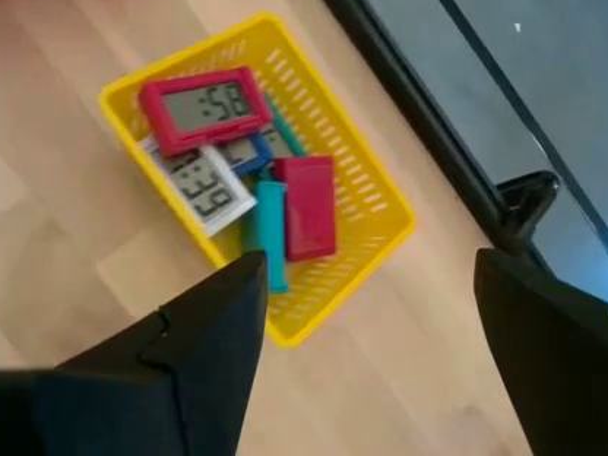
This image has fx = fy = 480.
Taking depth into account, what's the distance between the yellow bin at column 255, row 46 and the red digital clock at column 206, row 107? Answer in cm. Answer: ~5.7 cm
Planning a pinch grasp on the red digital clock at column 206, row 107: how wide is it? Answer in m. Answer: Probably around 0.036 m.
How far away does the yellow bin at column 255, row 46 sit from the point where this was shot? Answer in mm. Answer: 280 mm or so.
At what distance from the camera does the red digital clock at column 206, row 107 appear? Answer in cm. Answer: Its depth is about 24.7 cm.
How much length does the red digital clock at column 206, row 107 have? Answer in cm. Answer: 6.2 cm end to end.
